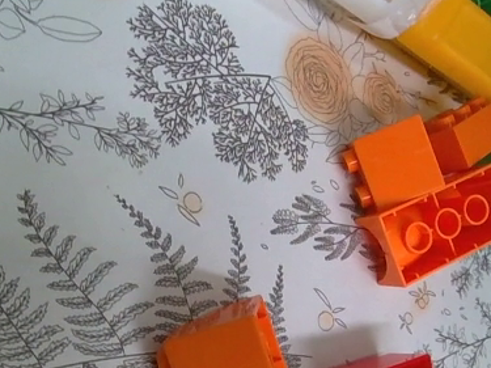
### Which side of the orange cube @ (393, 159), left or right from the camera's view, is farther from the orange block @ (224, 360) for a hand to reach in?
right

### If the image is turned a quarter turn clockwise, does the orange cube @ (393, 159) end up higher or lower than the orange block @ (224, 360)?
lower

